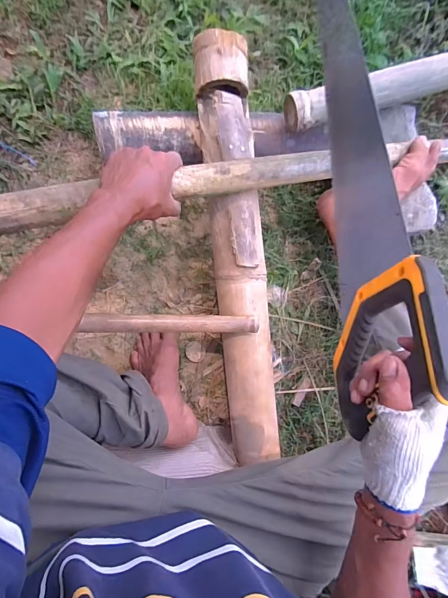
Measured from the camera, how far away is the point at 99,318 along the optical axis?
52.0cm

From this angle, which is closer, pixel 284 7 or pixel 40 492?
pixel 40 492

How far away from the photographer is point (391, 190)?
1.089ft

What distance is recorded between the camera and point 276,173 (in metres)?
0.575

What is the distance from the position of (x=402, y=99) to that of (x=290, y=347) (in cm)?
51.9

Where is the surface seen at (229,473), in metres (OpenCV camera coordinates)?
(0.008, 0.238, 0.446)

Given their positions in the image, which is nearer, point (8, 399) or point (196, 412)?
point (8, 399)

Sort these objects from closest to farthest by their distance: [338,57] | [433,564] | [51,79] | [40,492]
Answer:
[40,492] < [338,57] < [433,564] < [51,79]

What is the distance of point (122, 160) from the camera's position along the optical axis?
49.1 cm

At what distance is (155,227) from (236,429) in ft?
1.406

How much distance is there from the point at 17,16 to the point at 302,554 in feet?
3.435

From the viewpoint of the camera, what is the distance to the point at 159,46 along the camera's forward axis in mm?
773

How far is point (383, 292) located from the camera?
318mm

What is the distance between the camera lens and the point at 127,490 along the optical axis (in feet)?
1.320

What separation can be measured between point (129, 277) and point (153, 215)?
0.254 m

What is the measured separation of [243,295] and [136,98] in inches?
18.28

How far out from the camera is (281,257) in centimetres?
73.5

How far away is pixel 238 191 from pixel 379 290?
1.095 feet

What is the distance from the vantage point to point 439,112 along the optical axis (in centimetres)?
82.5

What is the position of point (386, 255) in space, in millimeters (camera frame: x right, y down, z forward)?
(152, -37, 328)

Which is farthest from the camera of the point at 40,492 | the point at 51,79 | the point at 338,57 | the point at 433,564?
the point at 51,79

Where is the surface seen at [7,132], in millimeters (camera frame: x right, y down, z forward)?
(-403, -301, 709)
